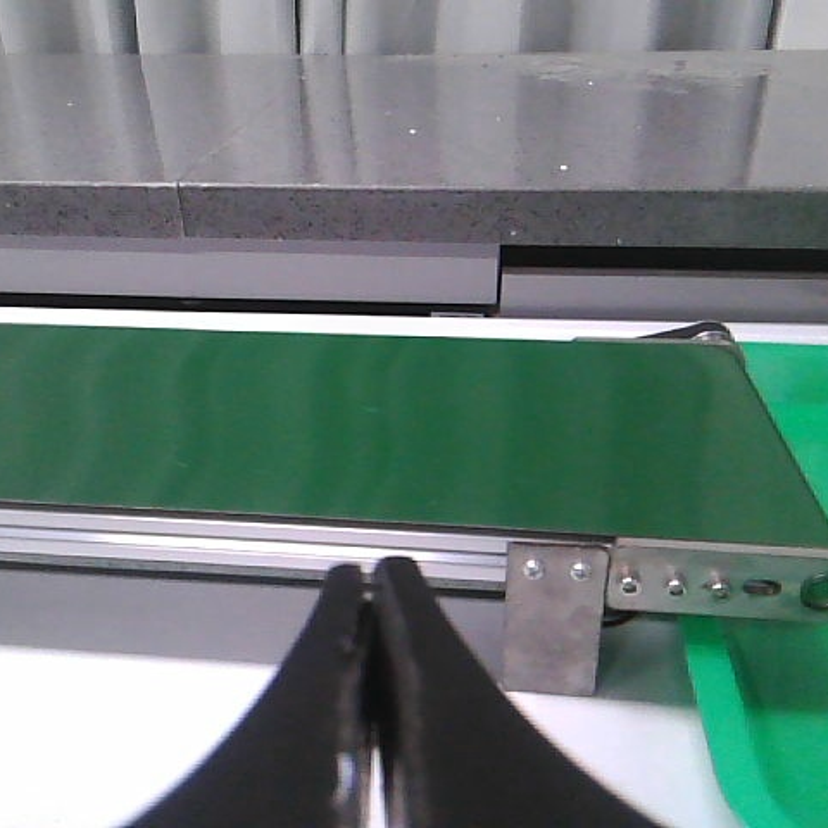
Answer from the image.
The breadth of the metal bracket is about 3 cm.
